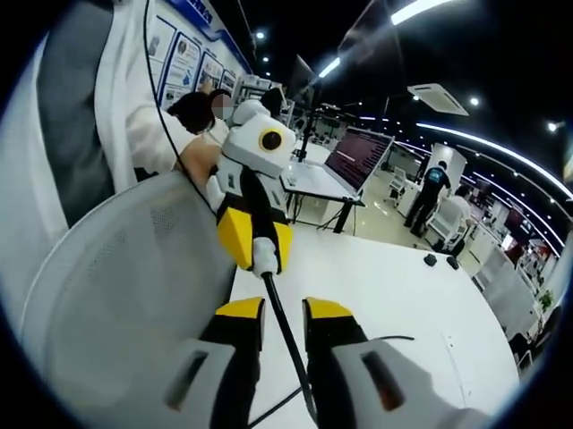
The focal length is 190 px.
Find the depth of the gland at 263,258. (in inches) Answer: 5.4 inches.
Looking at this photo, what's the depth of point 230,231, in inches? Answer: 5.5 inches.
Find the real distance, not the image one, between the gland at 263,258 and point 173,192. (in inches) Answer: 7.8 inches.
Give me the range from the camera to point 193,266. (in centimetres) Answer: 27.3 centimetres.
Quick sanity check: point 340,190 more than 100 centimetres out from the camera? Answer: No.
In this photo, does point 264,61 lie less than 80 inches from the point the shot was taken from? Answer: No.
